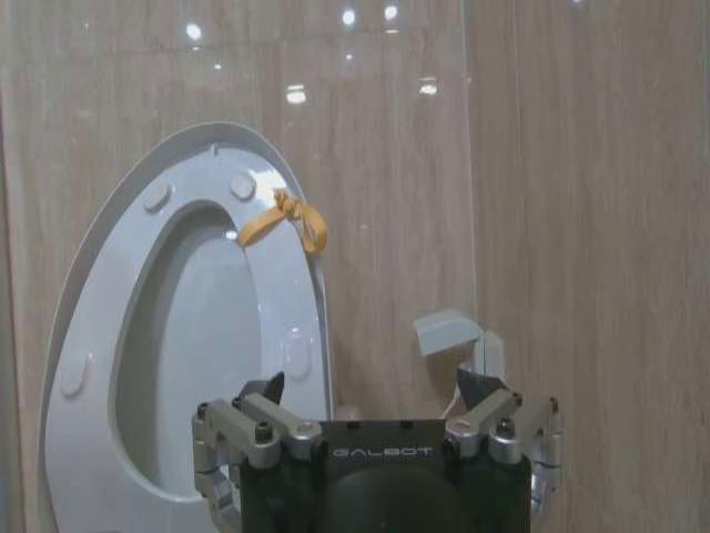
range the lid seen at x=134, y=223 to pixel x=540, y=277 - 0.569 m
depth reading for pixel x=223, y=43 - 0.792 m
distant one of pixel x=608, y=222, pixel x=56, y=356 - pixel x=56, y=356
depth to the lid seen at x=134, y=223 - 0.497 m
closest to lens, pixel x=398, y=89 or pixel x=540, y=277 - pixel x=540, y=277
